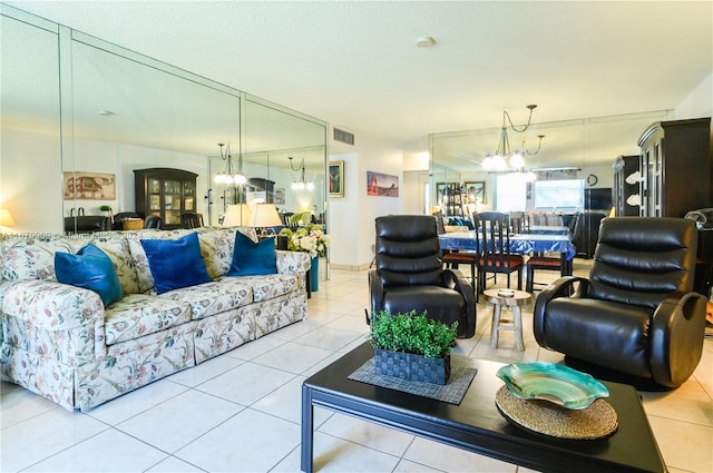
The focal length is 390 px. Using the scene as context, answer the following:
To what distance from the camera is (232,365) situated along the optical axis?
2807 mm

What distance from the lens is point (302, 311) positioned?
3.88 metres

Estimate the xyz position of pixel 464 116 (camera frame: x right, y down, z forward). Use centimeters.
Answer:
(161, -180, 579)

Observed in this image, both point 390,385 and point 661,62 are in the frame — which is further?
point 661,62

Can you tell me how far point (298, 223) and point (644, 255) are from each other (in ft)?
13.4

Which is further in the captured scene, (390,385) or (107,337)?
(107,337)

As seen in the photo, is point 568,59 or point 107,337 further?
point 568,59

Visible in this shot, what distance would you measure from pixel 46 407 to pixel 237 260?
185 cm

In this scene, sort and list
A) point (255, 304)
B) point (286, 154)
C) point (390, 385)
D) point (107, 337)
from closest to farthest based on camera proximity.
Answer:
1. point (390, 385)
2. point (107, 337)
3. point (255, 304)
4. point (286, 154)

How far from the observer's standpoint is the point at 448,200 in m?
7.89

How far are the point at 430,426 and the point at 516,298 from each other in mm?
1903

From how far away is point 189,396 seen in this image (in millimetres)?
2344

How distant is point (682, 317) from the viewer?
2240mm

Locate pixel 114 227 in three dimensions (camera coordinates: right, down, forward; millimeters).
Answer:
(-2129, -78, 3406)

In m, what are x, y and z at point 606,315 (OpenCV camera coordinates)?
(1.55, 0.49, 2.40)

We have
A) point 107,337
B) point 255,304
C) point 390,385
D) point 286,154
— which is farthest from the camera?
point 286,154

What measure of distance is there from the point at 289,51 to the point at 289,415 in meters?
2.92

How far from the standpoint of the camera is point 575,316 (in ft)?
8.23

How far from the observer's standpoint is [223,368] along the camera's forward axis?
2748mm

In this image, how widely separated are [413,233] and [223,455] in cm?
233

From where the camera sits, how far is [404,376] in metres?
1.62

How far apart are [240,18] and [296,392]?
8.64 ft

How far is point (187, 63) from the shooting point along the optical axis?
3732mm
